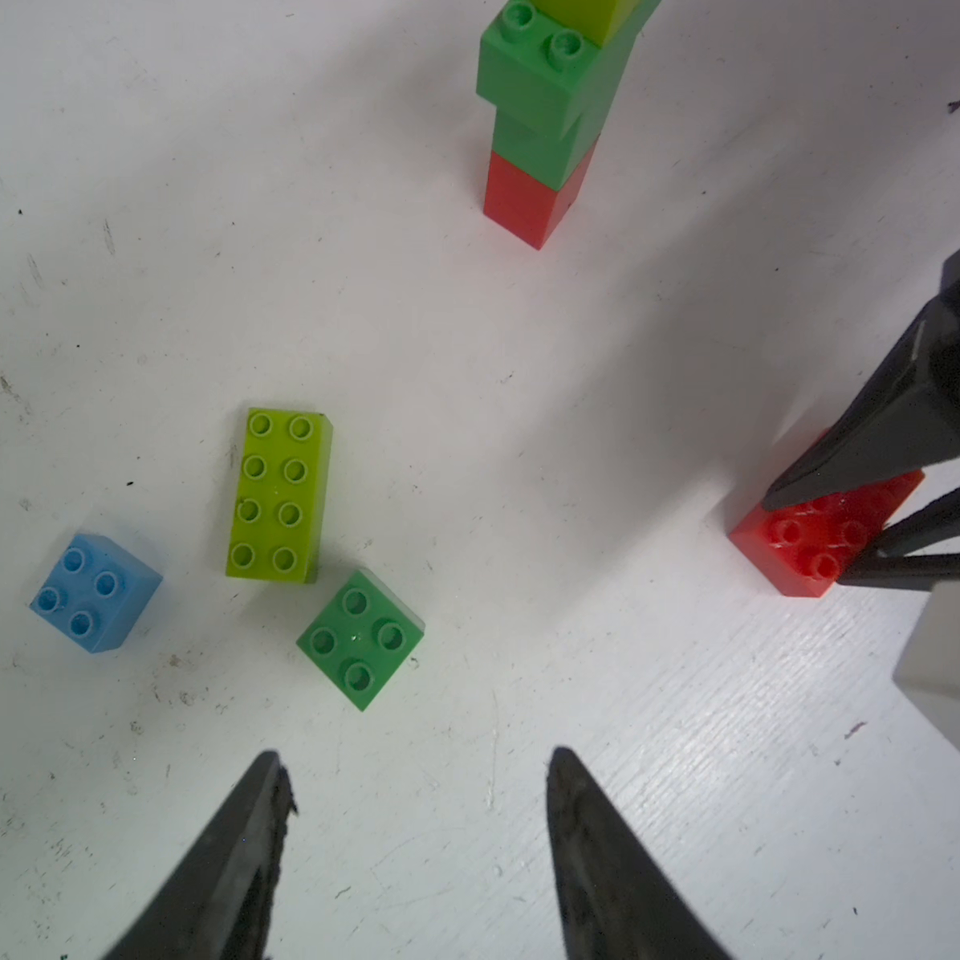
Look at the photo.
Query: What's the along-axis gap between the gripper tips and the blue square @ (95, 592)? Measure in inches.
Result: 4.0 in
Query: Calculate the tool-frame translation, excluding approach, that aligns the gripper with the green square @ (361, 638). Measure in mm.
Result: Left: 20 mm, down: 42 mm
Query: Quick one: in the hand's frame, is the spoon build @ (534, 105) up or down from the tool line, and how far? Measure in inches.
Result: Up: 4.2 in
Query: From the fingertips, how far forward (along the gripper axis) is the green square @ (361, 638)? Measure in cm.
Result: 7.7 cm
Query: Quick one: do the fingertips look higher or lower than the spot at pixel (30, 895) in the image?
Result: Higher
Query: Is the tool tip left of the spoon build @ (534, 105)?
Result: Yep
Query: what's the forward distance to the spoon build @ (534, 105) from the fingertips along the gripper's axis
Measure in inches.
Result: 5.2 in
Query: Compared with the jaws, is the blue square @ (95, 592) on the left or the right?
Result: Left
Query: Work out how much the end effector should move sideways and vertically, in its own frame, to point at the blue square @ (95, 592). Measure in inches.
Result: Left: 4.8 in, down: 1.7 in
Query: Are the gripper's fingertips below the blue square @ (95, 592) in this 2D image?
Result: Yep
